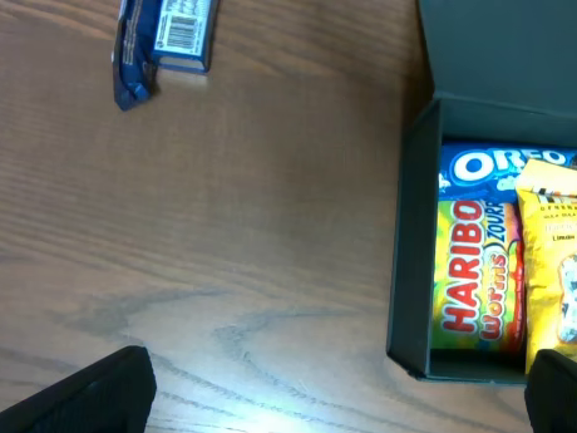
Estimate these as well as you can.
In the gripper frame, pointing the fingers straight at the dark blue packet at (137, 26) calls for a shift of 14.9 cm left and 7.3 cm up.
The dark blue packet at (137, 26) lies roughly 31.3 cm from the fingertips.
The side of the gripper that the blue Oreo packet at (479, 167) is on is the right.
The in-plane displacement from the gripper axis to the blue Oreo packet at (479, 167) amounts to 10.6 cm right and 2.1 cm down.
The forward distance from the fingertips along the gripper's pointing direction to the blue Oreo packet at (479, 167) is 22.0 cm.
